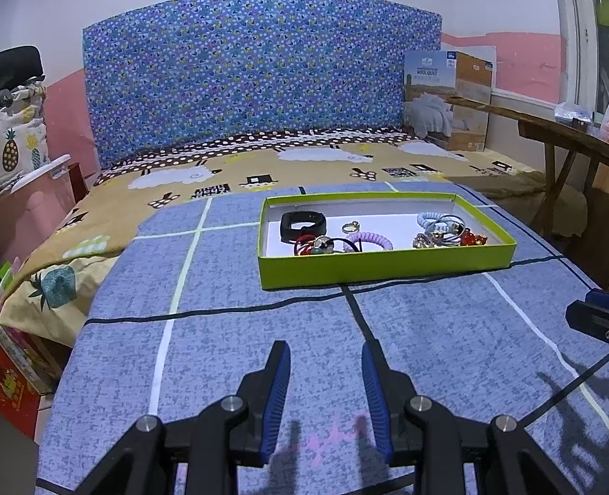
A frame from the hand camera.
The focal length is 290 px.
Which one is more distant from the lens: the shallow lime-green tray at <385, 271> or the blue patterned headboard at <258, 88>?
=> blue patterned headboard
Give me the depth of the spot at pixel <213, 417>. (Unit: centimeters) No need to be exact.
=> 6
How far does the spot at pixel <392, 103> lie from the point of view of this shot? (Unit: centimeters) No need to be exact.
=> 146
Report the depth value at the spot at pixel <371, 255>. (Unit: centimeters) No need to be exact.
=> 25
